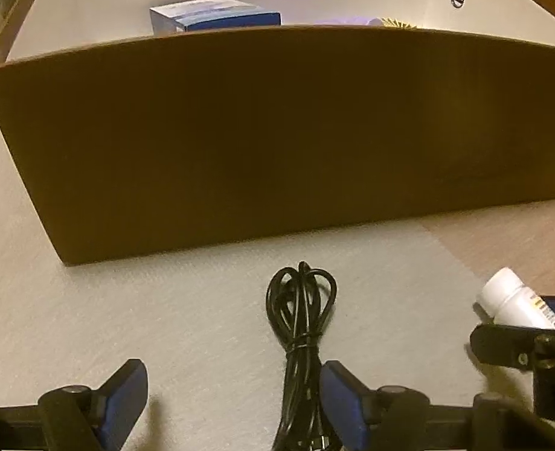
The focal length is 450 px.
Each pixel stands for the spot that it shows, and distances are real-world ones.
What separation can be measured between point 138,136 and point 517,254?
222mm

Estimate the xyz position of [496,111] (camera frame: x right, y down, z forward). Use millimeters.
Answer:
(110, -58, 203)

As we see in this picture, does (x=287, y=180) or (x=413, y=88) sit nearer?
(x=413, y=88)

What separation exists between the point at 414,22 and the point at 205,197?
346mm

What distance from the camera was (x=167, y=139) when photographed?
0.565ft

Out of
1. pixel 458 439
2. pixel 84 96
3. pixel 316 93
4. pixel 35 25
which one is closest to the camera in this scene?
pixel 458 439

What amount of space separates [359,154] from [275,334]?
91mm

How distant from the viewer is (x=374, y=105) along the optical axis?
18.4cm

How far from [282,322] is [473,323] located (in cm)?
10.2

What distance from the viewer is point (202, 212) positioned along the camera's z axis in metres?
0.21

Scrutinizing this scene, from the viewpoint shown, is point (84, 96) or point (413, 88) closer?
point (84, 96)

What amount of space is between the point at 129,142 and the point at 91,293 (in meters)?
0.09

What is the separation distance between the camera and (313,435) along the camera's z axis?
0.16 m

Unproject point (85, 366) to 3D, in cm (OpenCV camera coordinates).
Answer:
(-8.7, 6.4, 18.4)

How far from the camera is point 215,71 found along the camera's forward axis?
0.15 meters

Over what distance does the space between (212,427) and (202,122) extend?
124mm

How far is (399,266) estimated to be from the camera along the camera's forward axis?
23.5 centimetres

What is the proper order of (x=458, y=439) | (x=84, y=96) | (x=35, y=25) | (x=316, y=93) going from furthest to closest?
(x=35, y=25)
(x=316, y=93)
(x=84, y=96)
(x=458, y=439)

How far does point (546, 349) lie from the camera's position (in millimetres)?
145

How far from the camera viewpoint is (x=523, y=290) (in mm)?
200

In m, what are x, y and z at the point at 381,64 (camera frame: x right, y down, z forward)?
(0.042, -0.064, 0.168)

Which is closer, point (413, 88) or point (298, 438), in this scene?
point (298, 438)

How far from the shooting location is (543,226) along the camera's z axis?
26.6 cm
